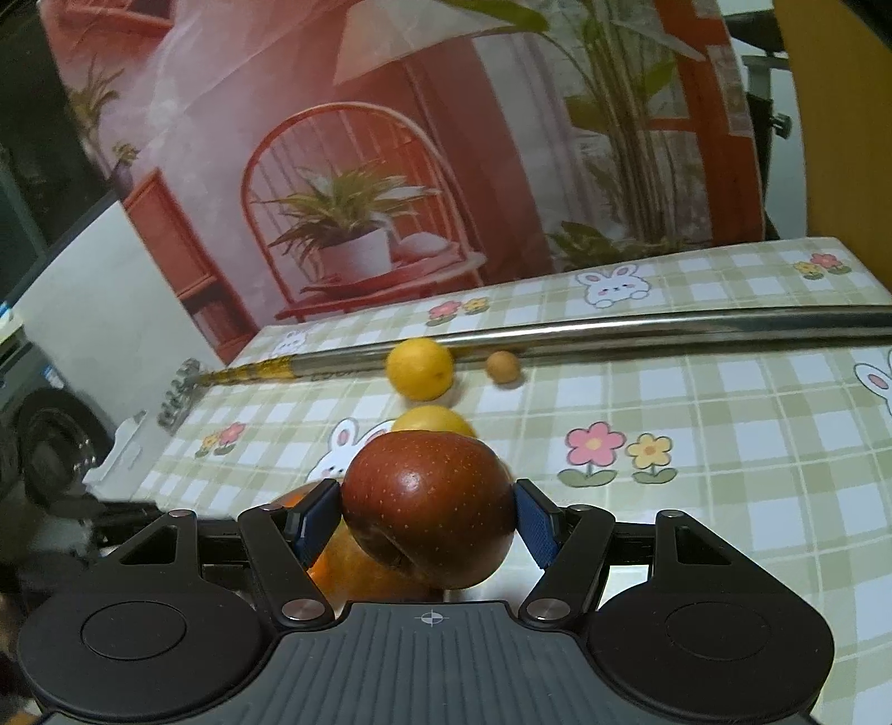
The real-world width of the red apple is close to 55 mm.
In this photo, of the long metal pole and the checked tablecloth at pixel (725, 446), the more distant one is the long metal pole.
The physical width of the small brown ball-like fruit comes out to 30 mm.
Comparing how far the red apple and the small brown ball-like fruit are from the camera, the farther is the small brown ball-like fruit.
